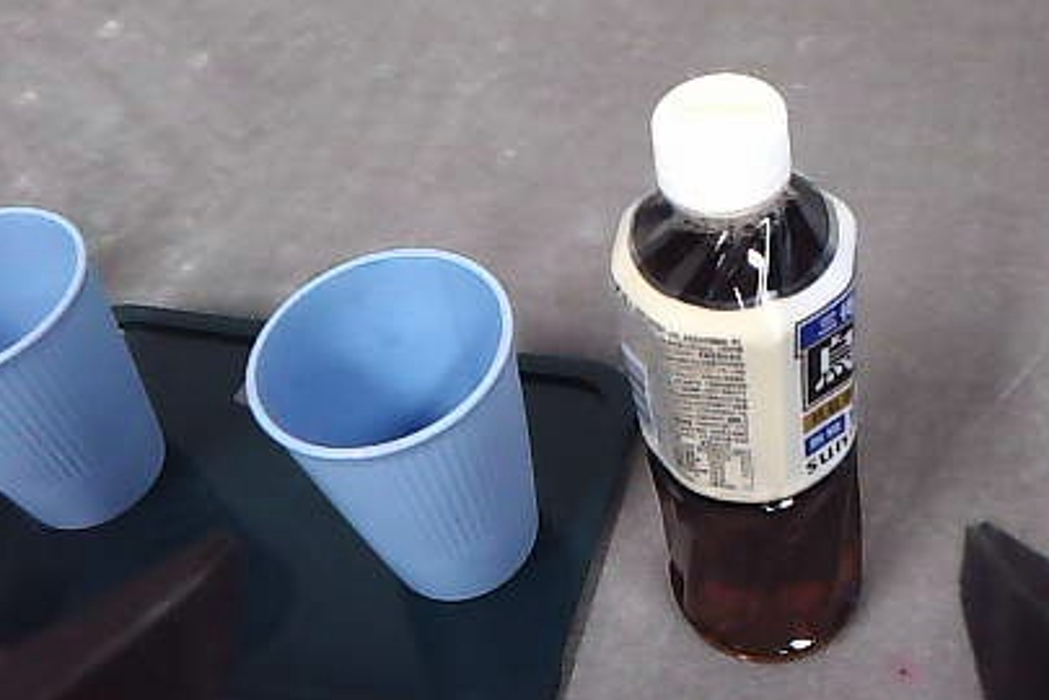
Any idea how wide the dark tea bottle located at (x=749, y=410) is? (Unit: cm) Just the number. 6
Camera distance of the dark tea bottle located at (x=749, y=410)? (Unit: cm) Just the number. 29
